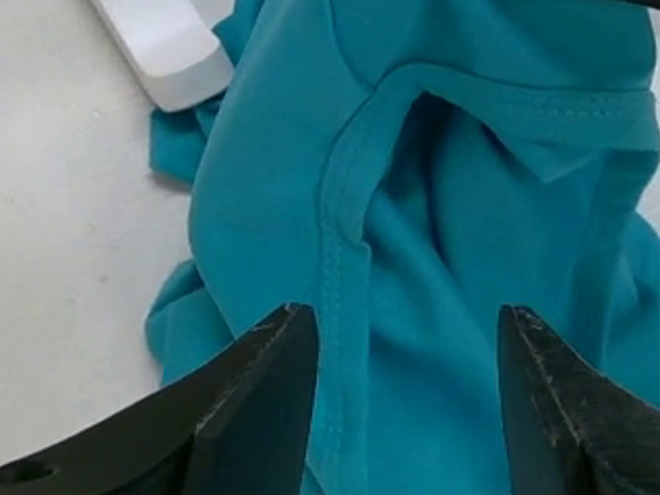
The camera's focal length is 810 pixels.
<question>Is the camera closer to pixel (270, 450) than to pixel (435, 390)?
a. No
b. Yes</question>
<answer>b</answer>
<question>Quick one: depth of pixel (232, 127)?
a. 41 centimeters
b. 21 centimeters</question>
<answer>b</answer>
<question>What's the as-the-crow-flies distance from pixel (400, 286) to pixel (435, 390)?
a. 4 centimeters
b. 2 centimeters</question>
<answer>a</answer>
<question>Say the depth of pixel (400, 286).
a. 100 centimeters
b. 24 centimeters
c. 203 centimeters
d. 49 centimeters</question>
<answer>b</answer>
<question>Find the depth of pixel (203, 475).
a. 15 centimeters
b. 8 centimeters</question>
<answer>b</answer>
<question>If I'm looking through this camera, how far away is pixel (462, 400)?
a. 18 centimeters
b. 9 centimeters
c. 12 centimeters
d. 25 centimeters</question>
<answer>d</answer>
